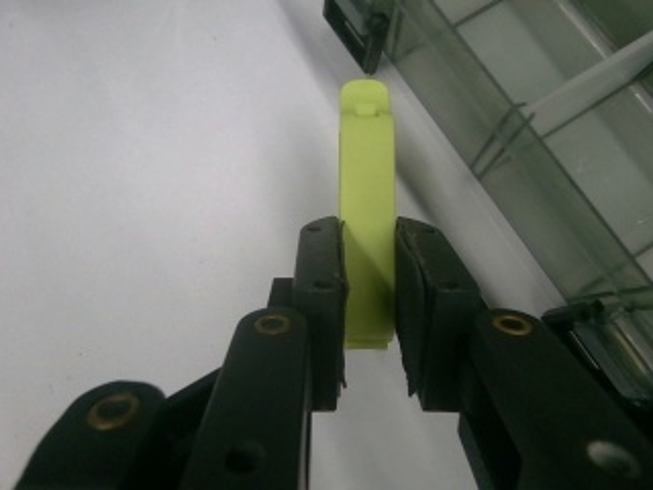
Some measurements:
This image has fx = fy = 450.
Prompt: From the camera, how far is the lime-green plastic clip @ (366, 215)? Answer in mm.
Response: 101mm

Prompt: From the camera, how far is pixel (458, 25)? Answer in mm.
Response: 150mm

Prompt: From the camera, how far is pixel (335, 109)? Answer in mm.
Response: 149mm

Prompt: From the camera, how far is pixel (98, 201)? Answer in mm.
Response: 147mm

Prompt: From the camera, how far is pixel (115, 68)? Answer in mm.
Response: 157mm

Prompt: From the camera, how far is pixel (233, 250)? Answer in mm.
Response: 141mm

